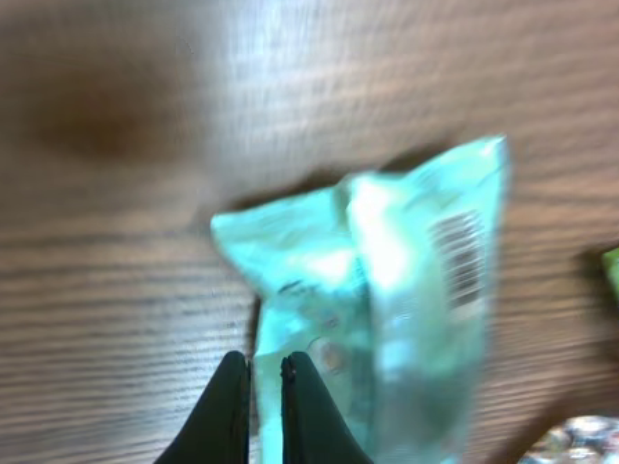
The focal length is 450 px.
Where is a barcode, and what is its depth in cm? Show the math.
Pixel: (459, 229)
Opposite edges: (453, 216), (473, 302)
Size in the image = √((473 − 453)² + (302 − 216)²) = 88 px
True size ≈ 2.4 cm
Depth = focal length × true size / size in the image = 450 × 2.4 / 88 = 12.3 cm
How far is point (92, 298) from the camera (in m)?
0.141
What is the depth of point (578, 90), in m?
0.153
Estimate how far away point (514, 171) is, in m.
0.157
